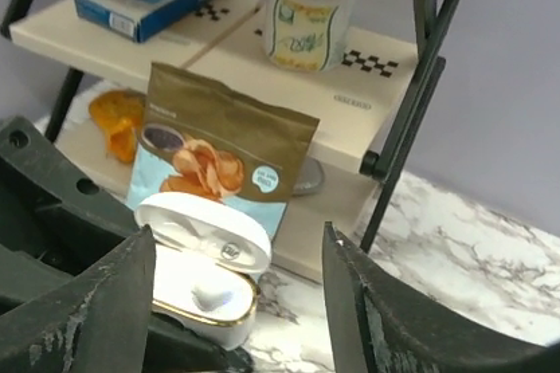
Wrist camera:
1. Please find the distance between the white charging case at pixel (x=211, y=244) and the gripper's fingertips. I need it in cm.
About 4.8 cm straight-line.
